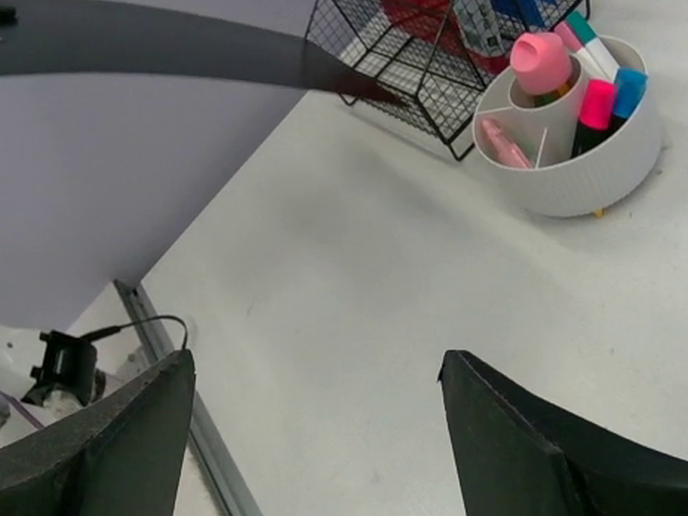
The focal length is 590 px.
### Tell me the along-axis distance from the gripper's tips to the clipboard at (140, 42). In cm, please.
30.5

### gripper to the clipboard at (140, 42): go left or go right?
left

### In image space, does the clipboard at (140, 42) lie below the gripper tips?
no

